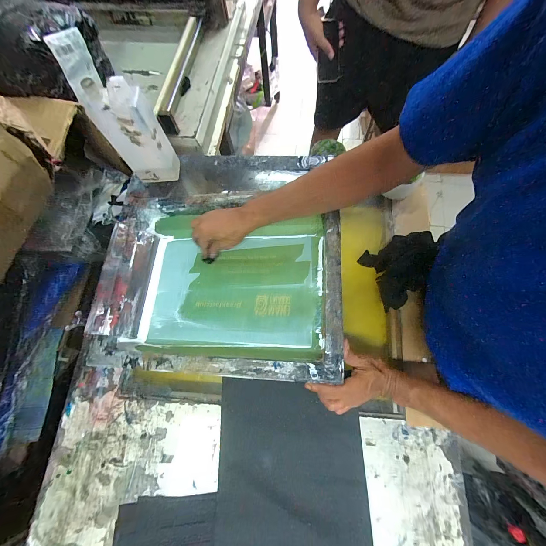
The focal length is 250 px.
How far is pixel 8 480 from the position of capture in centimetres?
51.7

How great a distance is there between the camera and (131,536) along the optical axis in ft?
1.307

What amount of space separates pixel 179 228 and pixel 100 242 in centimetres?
28.4

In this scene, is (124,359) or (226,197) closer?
(124,359)

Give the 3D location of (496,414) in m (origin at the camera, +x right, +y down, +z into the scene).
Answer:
(0.282, 0.179, 0.312)

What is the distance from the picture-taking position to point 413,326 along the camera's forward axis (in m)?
0.479

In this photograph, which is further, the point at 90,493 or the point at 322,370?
the point at 90,493

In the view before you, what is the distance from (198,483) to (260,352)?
0.243 metres

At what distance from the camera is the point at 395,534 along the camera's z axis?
387mm

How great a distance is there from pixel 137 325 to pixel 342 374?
384 mm

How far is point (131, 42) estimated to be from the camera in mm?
774

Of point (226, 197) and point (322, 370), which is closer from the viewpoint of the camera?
point (322, 370)

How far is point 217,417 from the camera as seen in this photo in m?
0.453

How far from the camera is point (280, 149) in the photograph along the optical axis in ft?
5.509

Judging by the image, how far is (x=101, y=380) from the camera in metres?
0.476

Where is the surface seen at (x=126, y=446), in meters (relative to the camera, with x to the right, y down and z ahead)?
(-0.261, 0.310, 0.440)

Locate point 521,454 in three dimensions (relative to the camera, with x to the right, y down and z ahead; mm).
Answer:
(283, 207, 281)

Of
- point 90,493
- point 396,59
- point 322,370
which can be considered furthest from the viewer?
point 396,59

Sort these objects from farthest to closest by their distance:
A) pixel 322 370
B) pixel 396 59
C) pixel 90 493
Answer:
pixel 396 59, pixel 90 493, pixel 322 370

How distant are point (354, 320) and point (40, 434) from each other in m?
0.791

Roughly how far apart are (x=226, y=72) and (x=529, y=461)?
110.0 centimetres

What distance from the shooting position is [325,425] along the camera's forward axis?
0.448 m

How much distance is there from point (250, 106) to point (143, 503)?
1656 millimetres
